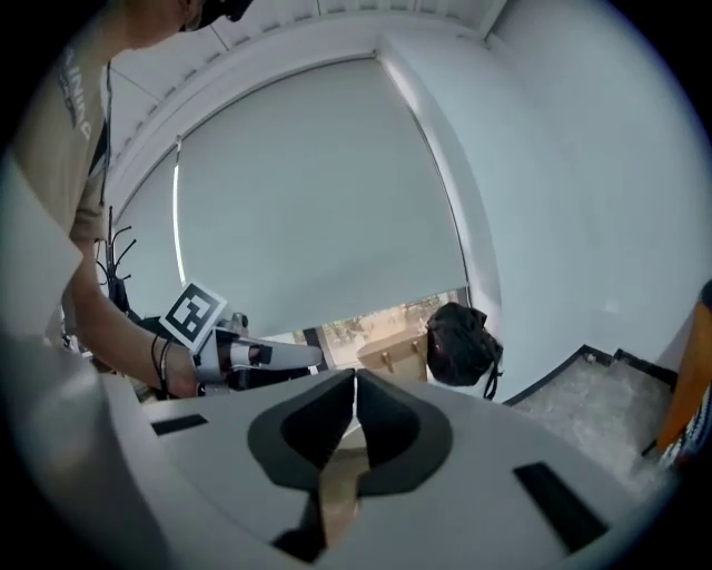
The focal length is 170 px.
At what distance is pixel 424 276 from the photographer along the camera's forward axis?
796 millimetres

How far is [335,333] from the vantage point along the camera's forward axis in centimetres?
113.2

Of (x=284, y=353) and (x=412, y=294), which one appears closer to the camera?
(x=284, y=353)

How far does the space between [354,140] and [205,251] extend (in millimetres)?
1069

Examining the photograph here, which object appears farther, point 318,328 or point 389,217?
point 318,328

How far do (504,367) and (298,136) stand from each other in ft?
5.25

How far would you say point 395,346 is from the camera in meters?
0.70

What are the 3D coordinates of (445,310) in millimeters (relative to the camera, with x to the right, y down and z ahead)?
(389, 118, 683)

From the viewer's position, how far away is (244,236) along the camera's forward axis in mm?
795

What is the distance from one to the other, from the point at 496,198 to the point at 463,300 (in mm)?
572

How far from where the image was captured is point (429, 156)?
0.74 metres

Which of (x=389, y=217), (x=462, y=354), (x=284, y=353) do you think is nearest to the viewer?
(x=284, y=353)

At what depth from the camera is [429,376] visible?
0.75 m

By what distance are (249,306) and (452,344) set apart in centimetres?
98.8

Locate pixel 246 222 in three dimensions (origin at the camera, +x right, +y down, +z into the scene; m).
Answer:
(-0.599, -0.331, 0.787)

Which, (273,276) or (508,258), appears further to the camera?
(273,276)

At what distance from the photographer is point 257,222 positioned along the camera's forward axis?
786mm

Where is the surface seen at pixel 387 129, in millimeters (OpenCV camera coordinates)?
(169, -842, 726)

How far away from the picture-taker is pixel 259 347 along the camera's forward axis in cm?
15.4

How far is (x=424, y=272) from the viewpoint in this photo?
0.80 metres

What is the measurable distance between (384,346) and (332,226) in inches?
23.94

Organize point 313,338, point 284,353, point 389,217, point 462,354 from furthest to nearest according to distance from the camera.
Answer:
point 313,338, point 389,217, point 462,354, point 284,353

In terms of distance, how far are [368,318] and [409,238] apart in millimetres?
624
